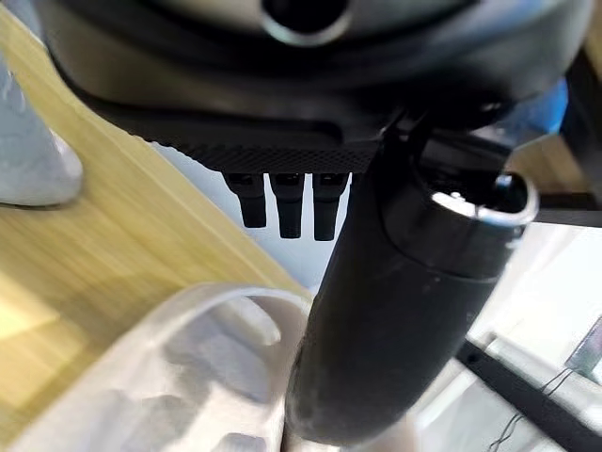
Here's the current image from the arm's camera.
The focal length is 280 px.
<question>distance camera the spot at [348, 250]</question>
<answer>6.3 cm</answer>
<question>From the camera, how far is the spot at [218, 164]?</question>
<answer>7.7 cm</answer>
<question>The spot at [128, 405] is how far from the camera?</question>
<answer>13.2 cm</answer>
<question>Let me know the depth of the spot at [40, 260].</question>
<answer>15.8 cm</answer>
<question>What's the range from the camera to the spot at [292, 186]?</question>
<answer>12.7 cm</answer>
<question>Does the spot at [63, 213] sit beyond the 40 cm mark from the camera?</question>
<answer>No</answer>
